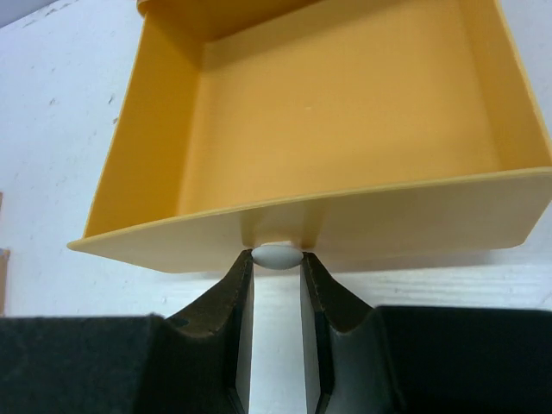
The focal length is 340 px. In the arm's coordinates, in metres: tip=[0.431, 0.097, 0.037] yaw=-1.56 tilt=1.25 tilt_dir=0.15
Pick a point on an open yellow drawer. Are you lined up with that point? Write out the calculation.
Open yellow drawer: pixel (345, 129)
Going straight down, the gripper lands at: (275, 262)
Error right in the image ≈ 0.030 m
Error up in the image ≈ 0.085 m
Image right, in the arm's axes = (cos(yaw), sin(yaw)) = (cos(-1.56), sin(-1.56)) = (0.011, -1.000)
Image up, in the arm's axes = (-sin(yaw), cos(yaw)) = (1.000, 0.011)
Move = error right × image right + error up × image up = 0.030 × (0.011, -1.000) + 0.085 × (1.000, 0.011) = (0.085, -0.029) m
New position = tip + move = (0.431, 0.097) + (0.085, -0.029) = (0.516, 0.068) m
Distance to move = √(0.085² + (-0.029)²) = 0.090 m
Lined up (within 0.02 m)? 0.090 ≥ 0.02, so no
